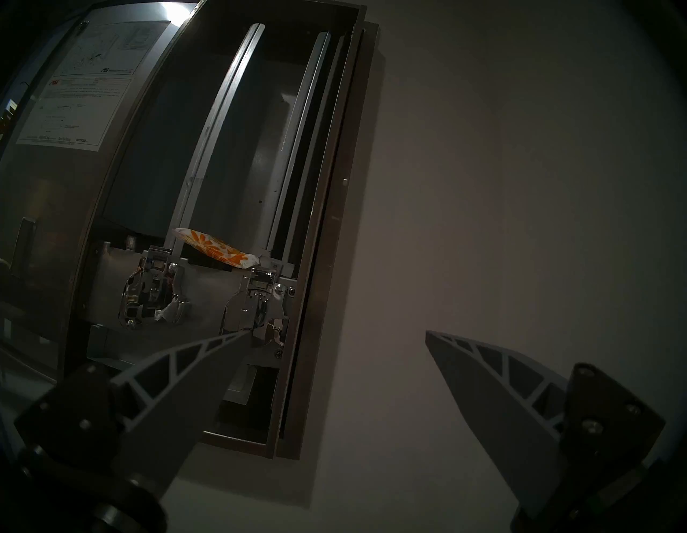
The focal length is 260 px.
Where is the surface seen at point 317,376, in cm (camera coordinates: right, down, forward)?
(-2.8, 14.2, 32.4)

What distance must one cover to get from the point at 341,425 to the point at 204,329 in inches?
8.09

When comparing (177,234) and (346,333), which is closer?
(177,234)

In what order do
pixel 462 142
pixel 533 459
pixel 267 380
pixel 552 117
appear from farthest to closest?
pixel 462 142, pixel 552 117, pixel 267 380, pixel 533 459

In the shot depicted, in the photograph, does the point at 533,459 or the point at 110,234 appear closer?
the point at 533,459

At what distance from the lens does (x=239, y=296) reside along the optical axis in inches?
11.11

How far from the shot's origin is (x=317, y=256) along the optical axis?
12.75 inches

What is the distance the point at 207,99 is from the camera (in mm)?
383

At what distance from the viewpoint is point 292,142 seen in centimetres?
34.1

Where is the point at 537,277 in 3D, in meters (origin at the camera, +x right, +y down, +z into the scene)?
(0.282, 0.018, 0.339)

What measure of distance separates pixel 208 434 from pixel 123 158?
35.8 centimetres

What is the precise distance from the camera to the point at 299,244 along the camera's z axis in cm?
32.0

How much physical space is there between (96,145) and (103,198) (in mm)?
95

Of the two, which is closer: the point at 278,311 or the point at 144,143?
the point at 278,311

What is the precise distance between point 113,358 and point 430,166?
50.1 cm

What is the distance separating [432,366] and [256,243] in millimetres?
281

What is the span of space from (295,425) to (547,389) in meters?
0.309

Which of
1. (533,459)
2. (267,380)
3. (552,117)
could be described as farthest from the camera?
(552,117)

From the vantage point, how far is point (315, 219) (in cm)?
29.8

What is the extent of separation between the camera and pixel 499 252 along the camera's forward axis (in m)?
0.373

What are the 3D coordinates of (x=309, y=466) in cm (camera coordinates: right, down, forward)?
(-3.7, 25.7, 30.4)

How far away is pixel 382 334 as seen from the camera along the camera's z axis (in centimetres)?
34.0

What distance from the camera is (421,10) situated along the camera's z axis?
0.460 meters
